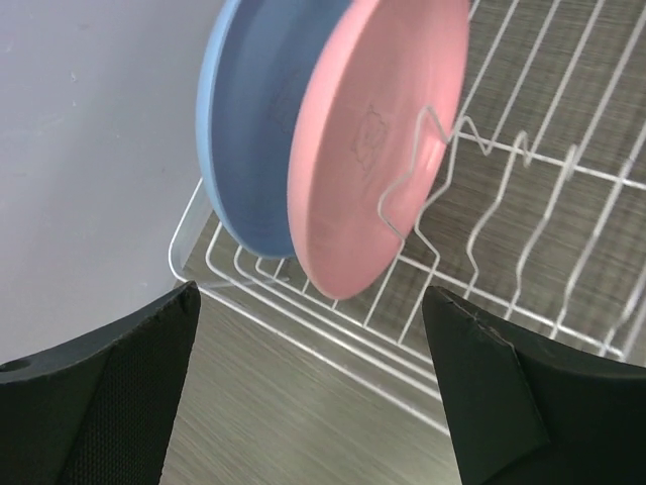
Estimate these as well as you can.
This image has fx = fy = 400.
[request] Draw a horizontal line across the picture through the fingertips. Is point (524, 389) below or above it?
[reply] below
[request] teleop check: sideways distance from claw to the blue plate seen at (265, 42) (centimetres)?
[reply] 2.6 to the left
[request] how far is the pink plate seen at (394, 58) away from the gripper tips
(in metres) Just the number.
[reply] 0.151
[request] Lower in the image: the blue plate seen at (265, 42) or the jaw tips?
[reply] the jaw tips
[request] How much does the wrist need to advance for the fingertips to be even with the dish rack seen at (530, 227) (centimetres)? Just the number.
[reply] 12.0
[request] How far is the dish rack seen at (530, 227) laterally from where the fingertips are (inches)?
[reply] 6.4 to the right
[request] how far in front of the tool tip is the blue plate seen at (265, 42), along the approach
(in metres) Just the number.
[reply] 0.132
